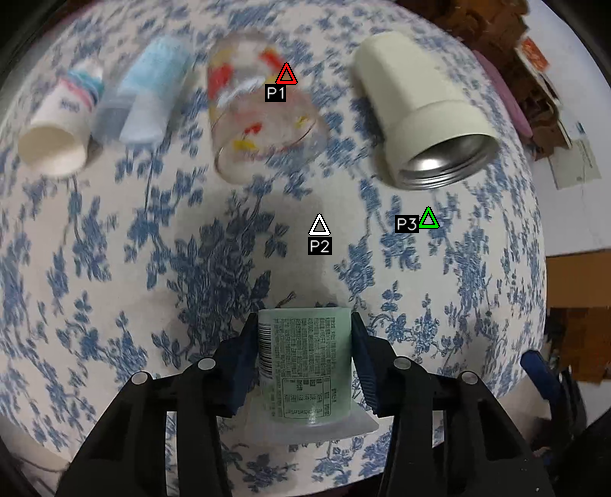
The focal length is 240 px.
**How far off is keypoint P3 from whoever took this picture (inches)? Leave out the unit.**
7.2

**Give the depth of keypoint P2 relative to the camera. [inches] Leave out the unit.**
6.1

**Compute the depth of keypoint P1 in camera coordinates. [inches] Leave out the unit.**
3.9

